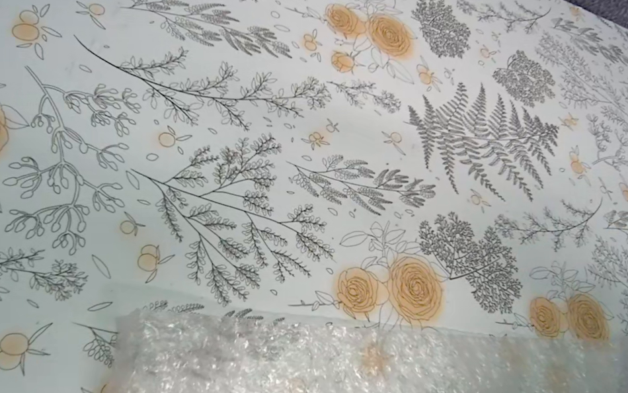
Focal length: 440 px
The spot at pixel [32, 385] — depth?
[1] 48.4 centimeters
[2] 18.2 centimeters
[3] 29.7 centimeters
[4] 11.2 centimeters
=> [2] 18.2 centimeters
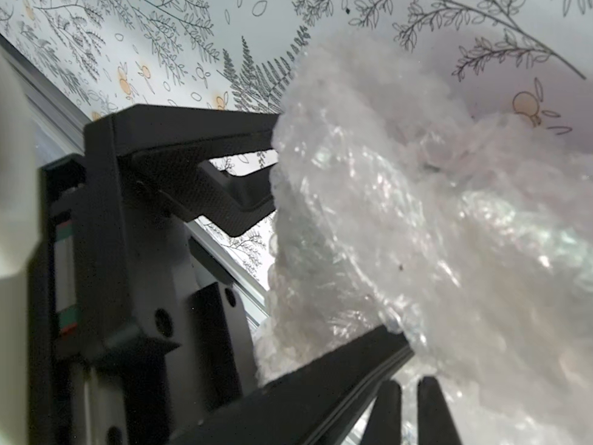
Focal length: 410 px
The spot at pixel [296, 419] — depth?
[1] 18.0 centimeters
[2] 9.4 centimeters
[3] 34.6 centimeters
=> [2] 9.4 centimeters
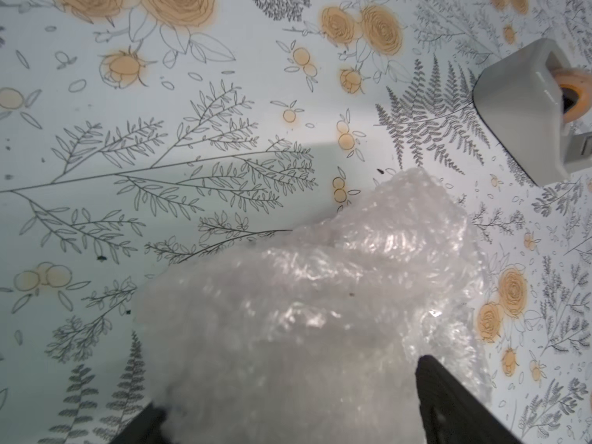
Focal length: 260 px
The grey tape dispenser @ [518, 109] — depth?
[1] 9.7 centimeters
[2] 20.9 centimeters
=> [2] 20.9 centimeters
